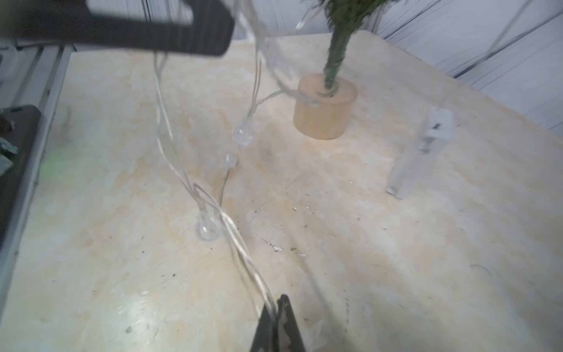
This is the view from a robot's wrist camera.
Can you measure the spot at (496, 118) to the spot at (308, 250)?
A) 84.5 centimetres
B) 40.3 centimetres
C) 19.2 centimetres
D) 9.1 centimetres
B
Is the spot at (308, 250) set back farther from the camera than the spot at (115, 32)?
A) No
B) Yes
B
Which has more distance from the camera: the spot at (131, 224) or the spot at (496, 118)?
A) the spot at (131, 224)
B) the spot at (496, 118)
B
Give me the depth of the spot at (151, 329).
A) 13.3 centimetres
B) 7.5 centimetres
A
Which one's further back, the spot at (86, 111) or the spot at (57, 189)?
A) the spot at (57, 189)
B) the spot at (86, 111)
B
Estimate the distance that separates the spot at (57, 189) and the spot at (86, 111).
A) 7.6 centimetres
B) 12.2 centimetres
B
